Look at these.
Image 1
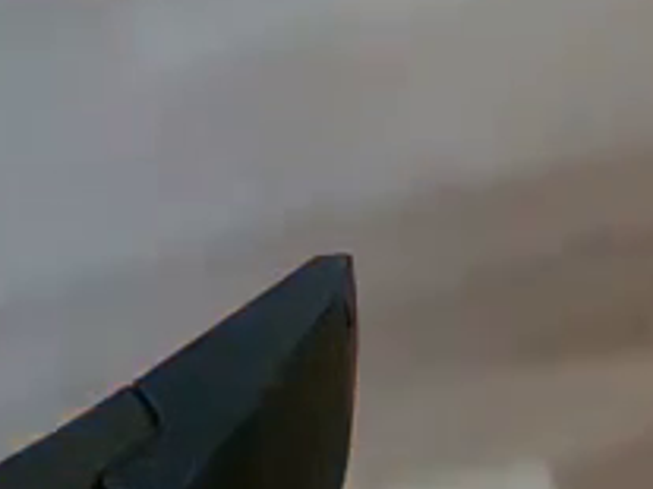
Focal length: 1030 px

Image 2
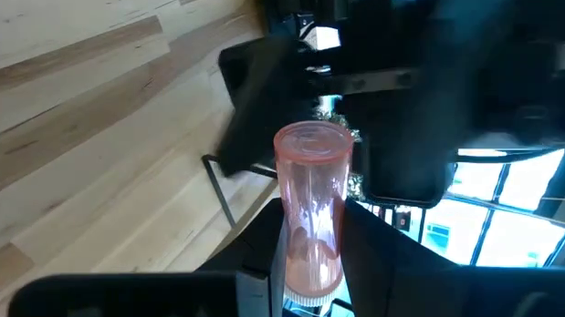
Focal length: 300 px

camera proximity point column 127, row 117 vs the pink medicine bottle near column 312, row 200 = pink medicine bottle near column 312, row 200
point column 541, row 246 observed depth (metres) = 3.351
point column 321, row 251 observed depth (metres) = 0.104
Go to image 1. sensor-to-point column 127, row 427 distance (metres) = 0.072
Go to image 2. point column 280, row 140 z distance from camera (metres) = 0.098
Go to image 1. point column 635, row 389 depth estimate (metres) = 0.181
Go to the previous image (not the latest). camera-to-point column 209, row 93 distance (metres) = 0.199
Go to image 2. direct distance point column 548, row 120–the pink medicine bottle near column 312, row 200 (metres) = 0.100
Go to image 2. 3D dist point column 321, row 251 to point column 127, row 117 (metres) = 0.325
